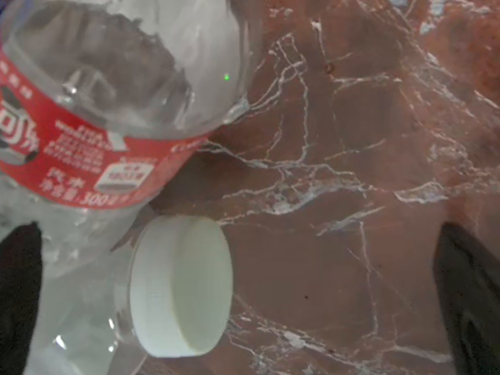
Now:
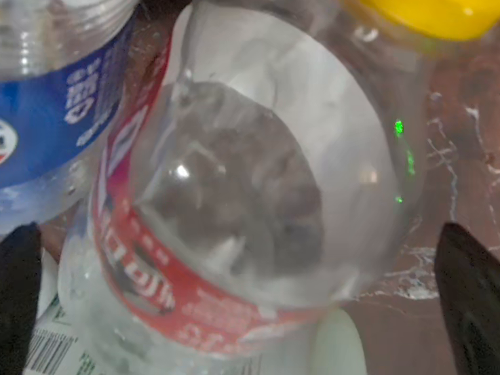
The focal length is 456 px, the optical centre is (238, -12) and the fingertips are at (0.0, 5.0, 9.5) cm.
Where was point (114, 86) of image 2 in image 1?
out of view
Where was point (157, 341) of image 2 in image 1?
[24, 201]
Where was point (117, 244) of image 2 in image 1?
out of view
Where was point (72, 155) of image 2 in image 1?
out of view
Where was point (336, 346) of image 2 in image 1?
[203, 246]
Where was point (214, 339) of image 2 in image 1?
[75, 185]
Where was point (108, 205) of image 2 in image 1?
out of view
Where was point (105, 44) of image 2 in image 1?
out of view
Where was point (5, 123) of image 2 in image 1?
out of view
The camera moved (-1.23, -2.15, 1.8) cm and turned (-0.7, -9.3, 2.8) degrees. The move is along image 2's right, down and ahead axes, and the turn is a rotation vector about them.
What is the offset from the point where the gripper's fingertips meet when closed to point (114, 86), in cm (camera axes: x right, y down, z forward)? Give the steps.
In image 1: out of view, so can't triangulate
Depth: about 10.8 cm
Right of the camera = (x - centre x) * depth / focal length = (114 - 238) * 10.8 / 456 = -2.9 cm
Down from the camera = (y - centre y) * depth / focal length = (86 - (-12)) * 10.8 / 456 = 2.3 cm
Offset = (right, down, depth) - fingertips = (-2.9, 2.3, 10.8) - (0.0, 5.0, 9.5) = (-2.9, -2.7, 1.3) cm
If I closed now, would that point be between the fingertips? no
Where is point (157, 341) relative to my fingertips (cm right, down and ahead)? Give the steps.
In image 1: (24, 201)
Lens distortion: small
Without the rotation = (24, 201) rotated by (0.7, 9.3, -2.8) degrees = (119, 190)
Parallax in y = 190 - 341 = -151 px
Pixels from centre = 190 - (-12) = 202 px
Depth = (focal length * move down - pixels from centre * move ahead) / parallax = (456 * (-2.15) - 202 * 1.8) / (-151) = (-980.4 - 363.6) / (-151) = -1344 / (-151) = 8.9 cm
Right of the camera: about -1.6 cm
Down from the camera: about 6.4 cm
Offset = (right, down, depth) - fingertips = (-1.6, 6.4, 8.9) - (0.0, 5.0, 9.5) = (-1.6, 1.4, -0.6) cm
If I closed now, would that point be between the fingertips? yes
